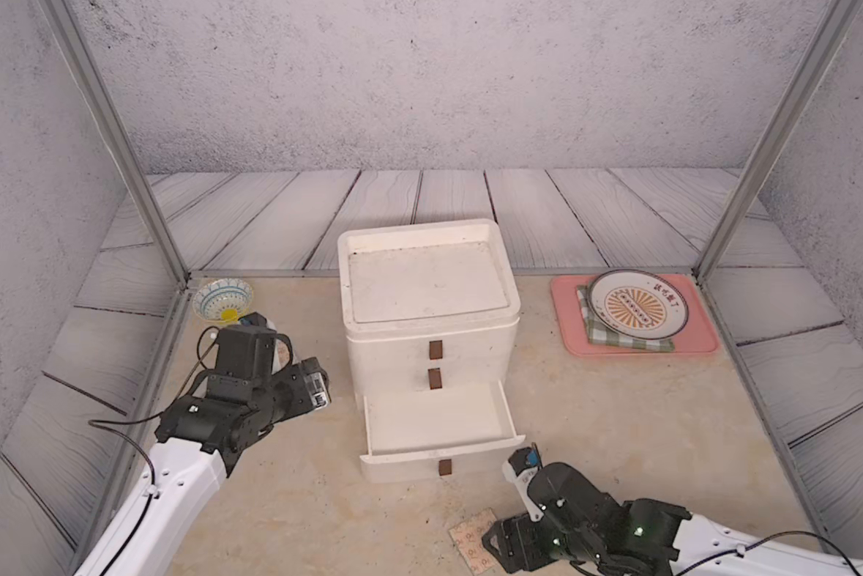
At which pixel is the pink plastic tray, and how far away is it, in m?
(569, 325), 1.132 m
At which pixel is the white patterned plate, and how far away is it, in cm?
(634, 303), 116.0 cm
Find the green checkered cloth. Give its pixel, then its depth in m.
(597, 331), 1.105 m
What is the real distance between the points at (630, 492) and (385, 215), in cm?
70.1
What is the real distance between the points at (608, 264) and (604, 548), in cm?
79.6
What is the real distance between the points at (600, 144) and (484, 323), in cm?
46.5
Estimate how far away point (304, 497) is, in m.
0.912
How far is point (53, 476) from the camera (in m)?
0.840
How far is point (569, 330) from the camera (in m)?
1.125
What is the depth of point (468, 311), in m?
0.846
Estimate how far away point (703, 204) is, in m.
1.144
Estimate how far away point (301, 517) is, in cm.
88.8
